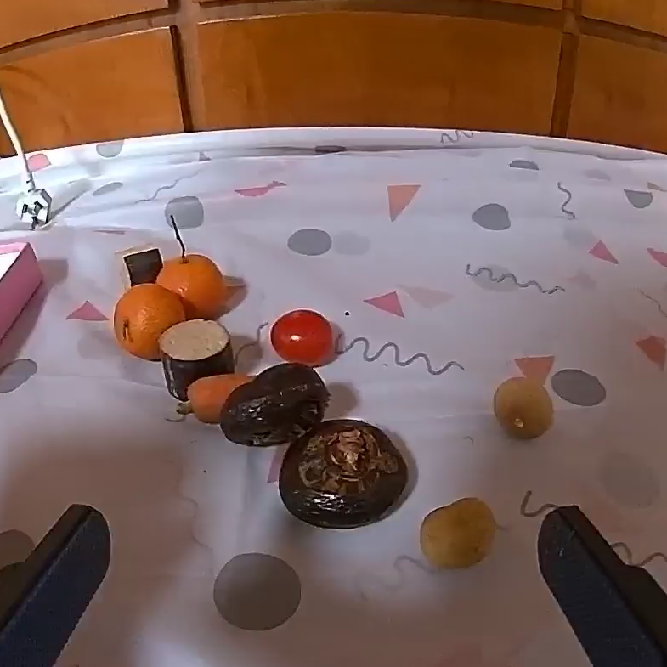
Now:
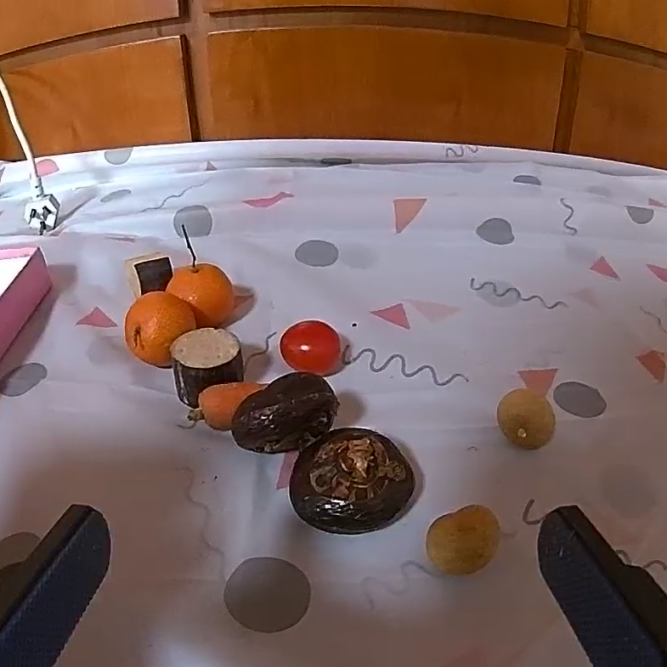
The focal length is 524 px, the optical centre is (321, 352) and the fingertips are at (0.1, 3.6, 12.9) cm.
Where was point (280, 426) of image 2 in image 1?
[269, 418]
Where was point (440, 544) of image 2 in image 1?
[434, 537]
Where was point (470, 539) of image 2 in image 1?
[465, 533]
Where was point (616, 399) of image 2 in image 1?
[615, 386]
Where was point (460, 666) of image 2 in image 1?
[454, 663]
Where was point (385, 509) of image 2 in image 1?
[377, 502]
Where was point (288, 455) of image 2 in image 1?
[278, 448]
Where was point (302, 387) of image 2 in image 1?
[290, 379]
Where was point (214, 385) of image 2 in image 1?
[204, 377]
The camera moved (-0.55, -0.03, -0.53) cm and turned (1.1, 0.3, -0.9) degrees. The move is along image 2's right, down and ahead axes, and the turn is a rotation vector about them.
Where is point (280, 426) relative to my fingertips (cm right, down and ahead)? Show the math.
Same point in image 1: (269, 418)
Lens distortion: small
Corrected for the turn = (269, 418) rotated by (-1.1, -0.3, 0.9) degrees = (265, 427)
Parallax in x = 265 − 280 = -15 px
Pixels from centre = 265 − 321 = -56 px
Depth = (focal length × move right − pixels from centre × move ahead) / parallax = (524 × (-0.55) − (-56) × (-0.53)) / (-15) = (-288.2 − 29.68) / (-15) = -317.88 / (-15) = 21.2 cm
Right of the camera = (x − centre x) × depth / focal length = (280 − 321) × 21.2 / 524 = -1.7 cm
Down from the camera = (y − centre y) × depth / focal length = (426 − 352) × 21.2 / 524 = 3.0 cm
From the fingertips = (right, down, depth) − fingertips = (-1.7, 3.0, 21.2) − (0.1, 3.6, 12.9) = (-1.8, -0.6, 8.3) cm
Between the fingers? no
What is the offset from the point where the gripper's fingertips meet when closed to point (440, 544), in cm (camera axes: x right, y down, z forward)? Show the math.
Same point in image 1: (434, 537)
Lens distortion: too large to triangulate
Depth by eye ≈ 17.6 cm
Right of the camera ≈ 4.3 cm
Down from the camera ≈ 6.9 cm
From the fingertips = (right, down, depth) − fingertips = (4.3, 6.9, 17.6) − (0.1, 3.6, 12.9) = (4.2, 3.3, 4.7) cm
Between the fingers? no
